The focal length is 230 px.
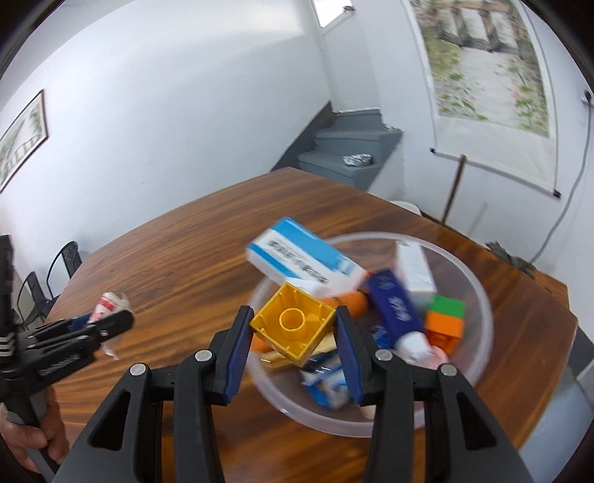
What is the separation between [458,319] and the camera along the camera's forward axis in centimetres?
14.0

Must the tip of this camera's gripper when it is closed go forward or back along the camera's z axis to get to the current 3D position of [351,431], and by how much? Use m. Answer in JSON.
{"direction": "back", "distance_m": 0.030}

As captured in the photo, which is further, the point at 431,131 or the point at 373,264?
the point at 431,131

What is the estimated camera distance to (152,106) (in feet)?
4.304

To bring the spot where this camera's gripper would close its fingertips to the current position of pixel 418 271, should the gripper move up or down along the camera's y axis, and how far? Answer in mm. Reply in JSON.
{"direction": "up", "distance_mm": 22}

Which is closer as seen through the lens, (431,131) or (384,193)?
(431,131)

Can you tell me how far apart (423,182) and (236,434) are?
4.893 feet

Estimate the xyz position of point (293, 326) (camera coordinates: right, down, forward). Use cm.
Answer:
(0.0, 3.8, 11.6)

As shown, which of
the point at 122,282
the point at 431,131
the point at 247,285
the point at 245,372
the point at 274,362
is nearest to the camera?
the point at 274,362

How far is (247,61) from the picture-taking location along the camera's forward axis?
54.92 inches

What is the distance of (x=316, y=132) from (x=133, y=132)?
1644mm

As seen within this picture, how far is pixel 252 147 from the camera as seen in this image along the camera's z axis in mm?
1804

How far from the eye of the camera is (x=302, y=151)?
6.451 feet

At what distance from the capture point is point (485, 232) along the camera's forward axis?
0.871 m

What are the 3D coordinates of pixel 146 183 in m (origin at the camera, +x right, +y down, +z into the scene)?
(-1.257, -0.609, 1.604)

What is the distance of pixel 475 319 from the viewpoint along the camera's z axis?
0.141 m

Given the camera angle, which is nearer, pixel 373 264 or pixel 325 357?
pixel 325 357

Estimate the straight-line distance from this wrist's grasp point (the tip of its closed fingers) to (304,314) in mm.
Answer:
11

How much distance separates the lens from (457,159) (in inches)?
34.72

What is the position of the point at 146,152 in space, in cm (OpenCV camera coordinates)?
(-122.1, -85.6, 148.4)

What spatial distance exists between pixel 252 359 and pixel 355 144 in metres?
1.594

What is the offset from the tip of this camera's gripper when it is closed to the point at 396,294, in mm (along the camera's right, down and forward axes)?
(78, -6, 30)

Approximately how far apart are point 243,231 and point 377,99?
154.1 cm

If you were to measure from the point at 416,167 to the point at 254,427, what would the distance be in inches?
58.92

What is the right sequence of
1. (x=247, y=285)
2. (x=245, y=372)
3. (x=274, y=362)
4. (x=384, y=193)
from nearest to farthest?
1. (x=274, y=362)
2. (x=245, y=372)
3. (x=247, y=285)
4. (x=384, y=193)

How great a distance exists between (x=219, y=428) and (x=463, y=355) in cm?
20.7

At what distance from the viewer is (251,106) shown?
63.89 inches
